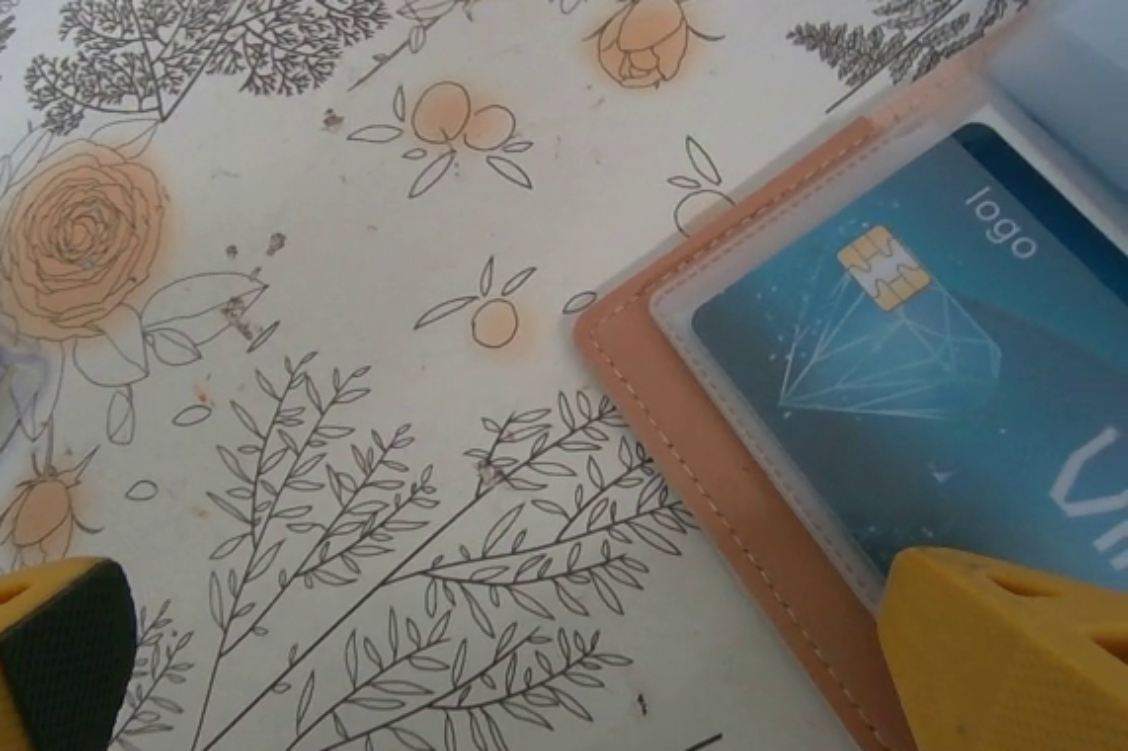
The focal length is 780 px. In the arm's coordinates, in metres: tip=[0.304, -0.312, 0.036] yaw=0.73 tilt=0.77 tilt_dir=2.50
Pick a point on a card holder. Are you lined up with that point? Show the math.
Card holder: at (694, 423)
Going straight down, the gripper lands at: (539, 583)
Error right in the image ≈ 0.026 m
Error up in the image ≈ 0.023 m
Image right, in the arm's axes = (cos(yaw), sin(yaw)) = (cos(0.73), sin(0.73)) = (0.745, 0.667)
Image up, in the arm's axes = (-sin(yaw), cos(yaw)) = (-0.667, 0.745)
Move = error right × image right + error up × image up = 0.026 × (0.745, 0.667) + 0.023 × (-0.667, 0.745) = (0.004, 0.034) m
Target = tip + move = (0.304, -0.312) + (0.004, 0.034) = (0.308, -0.278) m
Length of the move = √(0.004² + 0.034²) = 0.034 m
Lined up (within 0.02 m)? 0.034 ≥ 0.02, so no
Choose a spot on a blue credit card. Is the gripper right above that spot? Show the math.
Blue credit card: at (891, 364)
Going straight down, the gripper lands at: (539, 583)
Error right in the image ≈ 0.053 m
Error up in the image ≈ 0.029 m
Image right, in the arm's axes = (cos(yaw), sin(yaw)) = (cos(0.73), sin(0.73)) = (0.745, 0.667)
Image up, in the arm's axes = (-sin(yaw), cos(yaw)) = (-0.667, 0.745)
Move = error right × image right + error up × image up = 0.053 × (0.745, 0.667) + 0.029 × (-0.667, 0.745) = (0.020, 0.057) m
Target = tip + move = (0.304, -0.312) + (0.020, 0.057) = (0.324, -0.255) m
Length of the move = √(0.020² + 0.057²) = 0.060 m
Lined up (within 0.02 m)? 0.060 ≥ 0.02, so no
